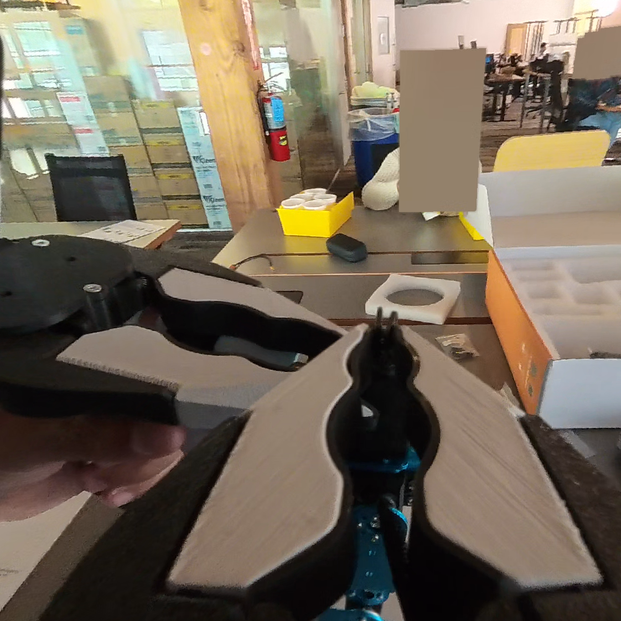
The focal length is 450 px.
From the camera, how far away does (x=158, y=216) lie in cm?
475.9

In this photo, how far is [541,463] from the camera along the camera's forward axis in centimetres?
7.3

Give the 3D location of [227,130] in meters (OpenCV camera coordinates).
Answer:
(-0.403, -0.934, 2.707)

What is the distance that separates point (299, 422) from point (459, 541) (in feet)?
0.134

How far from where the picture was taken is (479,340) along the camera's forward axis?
56.9 centimetres

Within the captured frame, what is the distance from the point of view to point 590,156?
1.235m

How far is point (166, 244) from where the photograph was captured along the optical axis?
4444 millimetres

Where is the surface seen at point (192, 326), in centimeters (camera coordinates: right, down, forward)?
(-4.5, 0.9, 19.3)

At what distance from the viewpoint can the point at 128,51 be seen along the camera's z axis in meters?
4.196

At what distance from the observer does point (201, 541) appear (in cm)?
6.9

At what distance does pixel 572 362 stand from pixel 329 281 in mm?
469

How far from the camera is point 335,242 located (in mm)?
1583

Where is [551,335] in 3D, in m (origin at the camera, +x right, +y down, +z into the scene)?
(0.272, 0.028, 0.462)

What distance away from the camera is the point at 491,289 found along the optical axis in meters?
0.610
